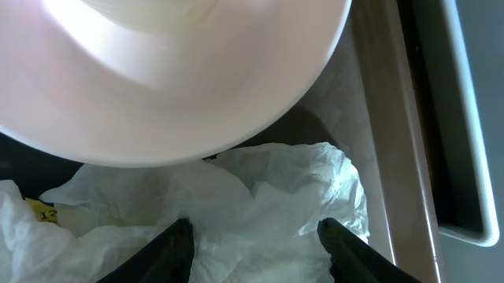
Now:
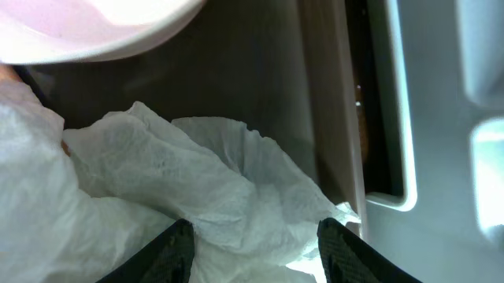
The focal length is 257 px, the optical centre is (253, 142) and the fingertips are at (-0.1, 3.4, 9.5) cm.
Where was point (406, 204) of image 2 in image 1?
[486, 241]
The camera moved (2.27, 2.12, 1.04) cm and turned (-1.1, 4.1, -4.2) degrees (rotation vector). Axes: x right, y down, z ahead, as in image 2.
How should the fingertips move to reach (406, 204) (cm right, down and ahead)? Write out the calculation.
Match in image 1: (486, 241)
Lens distortion: small
Corrected for the turn = (486, 241) rotated by (1.1, -4.1, 4.2) degrees = (446, 245)
Disparity in y = 245 − 204 = 41 px
Pixels from centre = 245 − 142 = 103 px
Depth = (focal length × move down − pixels from centre × move ahead) ÷ disparity = (257 × 2.12 − 103 × 1.04) ÷ 41 = (544.84 − 107.12) ÷ 41 = 437.72 ÷ 41 = 10.7 cm
Right of the camera = (x − centre x) × depth ÷ focal length = (406 − 253) × 10.7 ÷ 257 = 6.4 cm
Down from the camera = (y − centre y) × depth ÷ focal length = (204 − 142) × 10.7 ÷ 257 = 2.6 cm
Offset = (right, down, depth) − fingertips = (6.4, 2.6, 10.7) − (-0.1, 3.4, 9.5) = (6.5, -0.8, 1.2) cm
If I closed now, would that point be between the fingertips? no
